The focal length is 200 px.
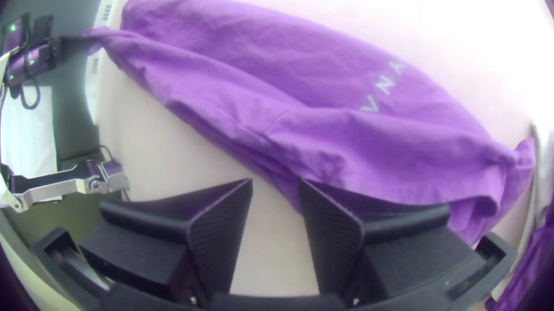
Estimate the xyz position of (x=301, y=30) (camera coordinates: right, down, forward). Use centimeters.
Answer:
(1.6, -6.8, 12.0)

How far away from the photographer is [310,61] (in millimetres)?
120

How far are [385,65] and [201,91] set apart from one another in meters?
0.130

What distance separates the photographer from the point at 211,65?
0.489 feet

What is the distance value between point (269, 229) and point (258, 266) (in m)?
0.084

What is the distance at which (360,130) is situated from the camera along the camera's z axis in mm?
105

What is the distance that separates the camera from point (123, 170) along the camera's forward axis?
40.9cm

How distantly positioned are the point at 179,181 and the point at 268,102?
0.226m

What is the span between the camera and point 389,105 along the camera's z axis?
0.098 meters

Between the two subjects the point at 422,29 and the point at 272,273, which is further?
the point at 272,273

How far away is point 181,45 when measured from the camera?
7.19 inches

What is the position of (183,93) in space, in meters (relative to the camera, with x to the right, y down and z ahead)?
(-0.075, -0.031, 0.144)

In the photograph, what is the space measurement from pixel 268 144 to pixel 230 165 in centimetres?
11.2

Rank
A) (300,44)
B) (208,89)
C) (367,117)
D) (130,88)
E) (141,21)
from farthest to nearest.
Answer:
1. (130,88)
2. (141,21)
3. (208,89)
4. (300,44)
5. (367,117)

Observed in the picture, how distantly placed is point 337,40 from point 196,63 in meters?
0.116

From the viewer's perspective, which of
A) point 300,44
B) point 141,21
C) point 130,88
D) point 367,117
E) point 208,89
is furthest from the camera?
point 130,88

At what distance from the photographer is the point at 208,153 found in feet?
0.755

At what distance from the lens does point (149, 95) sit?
277 millimetres

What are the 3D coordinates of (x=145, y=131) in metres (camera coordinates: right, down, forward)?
(-0.237, -0.002, 0.300)

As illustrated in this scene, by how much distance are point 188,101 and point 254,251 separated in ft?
0.685

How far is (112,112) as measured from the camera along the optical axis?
0.389m

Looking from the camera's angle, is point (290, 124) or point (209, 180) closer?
point (290, 124)
